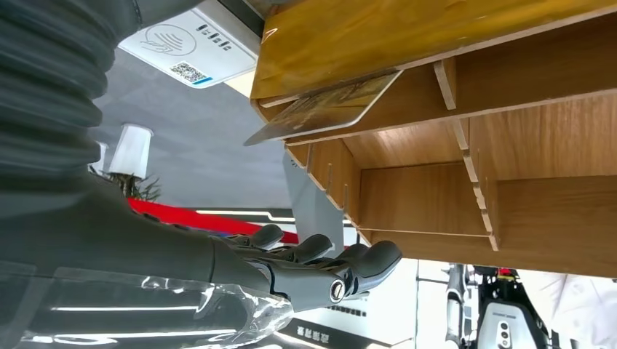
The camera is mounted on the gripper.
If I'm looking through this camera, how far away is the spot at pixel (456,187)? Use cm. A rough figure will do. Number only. 20
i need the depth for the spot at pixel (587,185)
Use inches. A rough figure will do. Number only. 7
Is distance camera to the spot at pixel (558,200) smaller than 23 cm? Yep.
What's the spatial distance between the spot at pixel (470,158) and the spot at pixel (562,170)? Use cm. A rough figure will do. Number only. 9
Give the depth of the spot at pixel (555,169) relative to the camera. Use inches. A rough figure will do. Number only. 7
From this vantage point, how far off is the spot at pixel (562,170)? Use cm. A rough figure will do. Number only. 17
